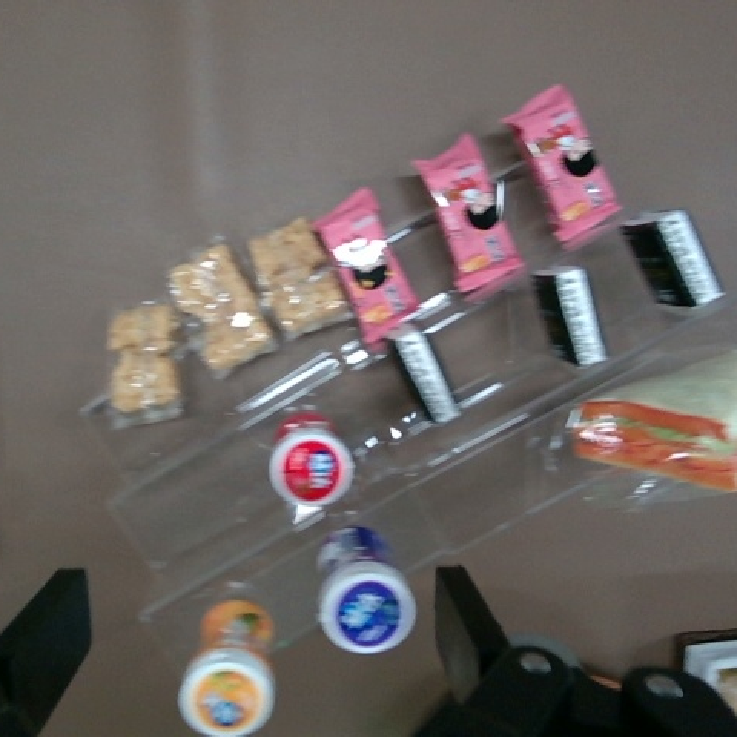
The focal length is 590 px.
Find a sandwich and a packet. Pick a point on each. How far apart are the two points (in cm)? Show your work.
Sandwich: pixel (702, 423), depth ≈ 35.1 cm
Packet: pixel (548, 126), depth ≈ 50.2 cm
Gap across the image ≈ 24.1 cm
Depth gap = 50.2 − 35.1 = 15.1 cm
Distance = √(gap across the image² + depth gap²) = √(24.1² + 15.1²) = 28.4 cm
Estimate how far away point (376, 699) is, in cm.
62.6
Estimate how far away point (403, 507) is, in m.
0.603
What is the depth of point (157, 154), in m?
0.556
